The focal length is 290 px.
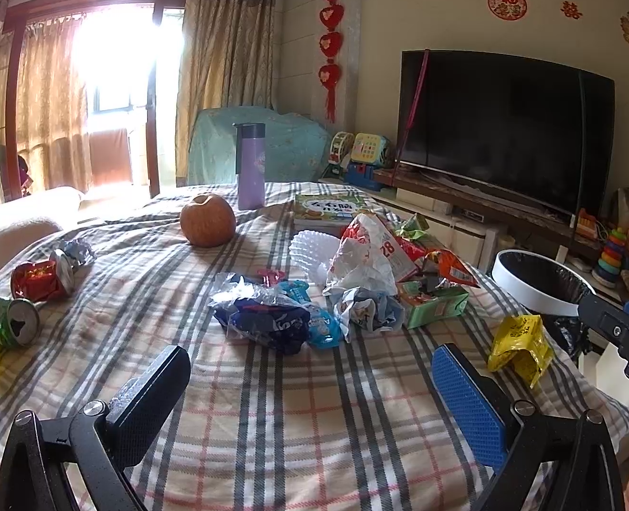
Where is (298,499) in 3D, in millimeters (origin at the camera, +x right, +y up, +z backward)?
(-9, -146, -132)

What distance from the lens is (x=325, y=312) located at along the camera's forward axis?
28.5 cm

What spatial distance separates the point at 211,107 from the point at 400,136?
1667mm

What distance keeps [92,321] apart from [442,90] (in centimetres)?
170.7

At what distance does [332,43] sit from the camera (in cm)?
177.6

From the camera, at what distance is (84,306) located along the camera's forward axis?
0.853 feet

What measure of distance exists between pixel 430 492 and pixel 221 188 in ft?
2.637

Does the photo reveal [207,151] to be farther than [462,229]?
Yes

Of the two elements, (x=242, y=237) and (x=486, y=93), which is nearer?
(x=242, y=237)

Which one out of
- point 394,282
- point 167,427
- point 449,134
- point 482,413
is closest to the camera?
point 482,413

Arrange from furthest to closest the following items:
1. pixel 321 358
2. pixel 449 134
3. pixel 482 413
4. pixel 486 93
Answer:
pixel 449 134
pixel 486 93
pixel 321 358
pixel 482 413

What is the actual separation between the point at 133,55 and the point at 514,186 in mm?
3682

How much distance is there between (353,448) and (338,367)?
0.083 metres

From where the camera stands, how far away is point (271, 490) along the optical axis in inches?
5.40

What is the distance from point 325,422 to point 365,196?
65.8 centimetres

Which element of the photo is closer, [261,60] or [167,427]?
[167,427]

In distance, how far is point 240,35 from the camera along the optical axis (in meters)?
2.064

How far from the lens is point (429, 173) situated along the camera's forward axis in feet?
5.156

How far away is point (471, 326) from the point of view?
0.298 meters

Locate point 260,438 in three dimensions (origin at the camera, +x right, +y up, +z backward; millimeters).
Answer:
(-37, -127, -174)

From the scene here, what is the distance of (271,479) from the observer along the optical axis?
0.145 meters

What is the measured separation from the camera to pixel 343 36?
1735 millimetres

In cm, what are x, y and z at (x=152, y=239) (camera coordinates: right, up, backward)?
(-27.6, 2.9, -44.8)
